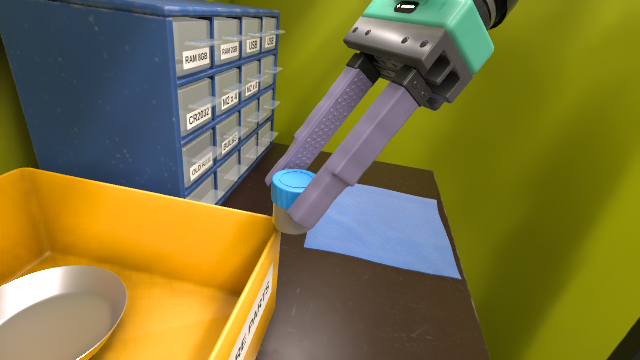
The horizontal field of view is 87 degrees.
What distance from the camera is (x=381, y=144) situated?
0.196 metres

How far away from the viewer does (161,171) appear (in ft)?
1.009

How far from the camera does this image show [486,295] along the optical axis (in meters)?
0.962

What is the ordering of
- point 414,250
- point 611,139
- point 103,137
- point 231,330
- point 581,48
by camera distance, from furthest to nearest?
point 611,139, point 581,48, point 414,250, point 103,137, point 231,330

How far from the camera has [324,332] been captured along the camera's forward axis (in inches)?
10.75

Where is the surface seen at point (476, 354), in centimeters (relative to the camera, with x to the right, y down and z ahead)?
(12.6, 14.1, 27.2)

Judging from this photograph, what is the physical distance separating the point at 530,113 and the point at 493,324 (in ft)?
2.094

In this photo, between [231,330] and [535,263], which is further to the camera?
[535,263]

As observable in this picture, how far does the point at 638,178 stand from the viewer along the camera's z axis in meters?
0.753

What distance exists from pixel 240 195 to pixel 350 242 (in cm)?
16.1

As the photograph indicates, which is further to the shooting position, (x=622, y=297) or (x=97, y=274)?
(x=622, y=297)

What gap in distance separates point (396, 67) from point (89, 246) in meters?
0.295

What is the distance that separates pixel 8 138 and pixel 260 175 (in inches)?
10.93

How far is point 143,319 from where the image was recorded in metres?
0.260

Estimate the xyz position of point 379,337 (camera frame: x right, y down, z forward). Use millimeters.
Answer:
(49, 129, 275)

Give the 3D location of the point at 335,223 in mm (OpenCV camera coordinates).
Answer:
(19, 53, 411)

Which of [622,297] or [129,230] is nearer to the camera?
[129,230]

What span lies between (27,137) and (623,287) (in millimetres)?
1253

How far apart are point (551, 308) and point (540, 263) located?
165 millimetres

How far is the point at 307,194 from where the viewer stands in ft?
0.650

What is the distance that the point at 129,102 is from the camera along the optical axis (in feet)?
0.927

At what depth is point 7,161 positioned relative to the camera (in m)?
0.326

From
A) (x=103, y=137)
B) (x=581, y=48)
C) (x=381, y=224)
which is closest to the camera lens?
(x=103, y=137)
